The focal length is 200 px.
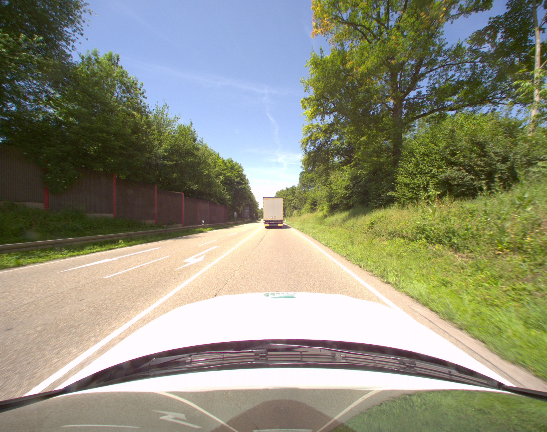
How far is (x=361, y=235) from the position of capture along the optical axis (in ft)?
38.0

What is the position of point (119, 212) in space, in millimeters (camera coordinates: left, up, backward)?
(12829, 206, -16600)

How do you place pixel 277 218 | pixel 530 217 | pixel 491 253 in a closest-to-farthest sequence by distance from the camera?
pixel 530 217 < pixel 491 253 < pixel 277 218

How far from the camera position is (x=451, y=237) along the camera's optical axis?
5864mm

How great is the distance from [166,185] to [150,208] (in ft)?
17.3

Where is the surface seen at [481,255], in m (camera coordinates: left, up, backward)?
(-4.91, -0.96, -4.93)

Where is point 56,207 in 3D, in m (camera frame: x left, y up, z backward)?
(13.70, 0.46, -12.70)

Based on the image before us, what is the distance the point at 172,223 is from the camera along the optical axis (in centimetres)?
2205

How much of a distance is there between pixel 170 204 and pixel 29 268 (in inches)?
617

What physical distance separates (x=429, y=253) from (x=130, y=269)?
354 inches

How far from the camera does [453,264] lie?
5.18 meters

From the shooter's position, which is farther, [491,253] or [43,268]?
[43,268]

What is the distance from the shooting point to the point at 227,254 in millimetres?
8377

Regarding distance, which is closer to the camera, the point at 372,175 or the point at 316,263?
the point at 316,263

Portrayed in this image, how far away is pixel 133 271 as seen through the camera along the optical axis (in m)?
6.10

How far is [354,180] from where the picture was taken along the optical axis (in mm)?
18870

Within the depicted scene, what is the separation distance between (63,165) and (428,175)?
20.5m

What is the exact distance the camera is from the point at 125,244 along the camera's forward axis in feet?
39.7

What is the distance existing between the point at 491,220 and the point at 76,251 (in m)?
16.0

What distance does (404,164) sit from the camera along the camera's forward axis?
450 inches

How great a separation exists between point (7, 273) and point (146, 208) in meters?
13.7

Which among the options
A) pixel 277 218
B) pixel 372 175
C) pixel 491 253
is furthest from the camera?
pixel 277 218

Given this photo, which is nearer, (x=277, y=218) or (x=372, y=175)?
(x=372, y=175)
